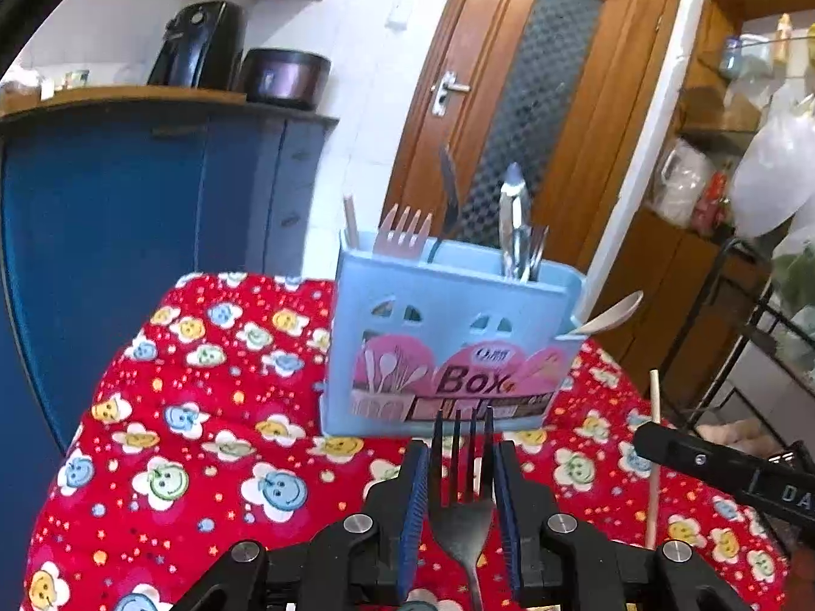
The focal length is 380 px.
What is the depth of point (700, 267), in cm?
87.9
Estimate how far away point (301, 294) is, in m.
0.407
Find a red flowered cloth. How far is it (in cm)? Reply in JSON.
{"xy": [199, 446], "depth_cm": 19.8}
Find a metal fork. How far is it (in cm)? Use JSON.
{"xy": [459, 526], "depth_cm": 10.5}
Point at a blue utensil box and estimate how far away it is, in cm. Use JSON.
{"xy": [453, 336], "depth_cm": 23.1}
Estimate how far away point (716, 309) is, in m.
0.469
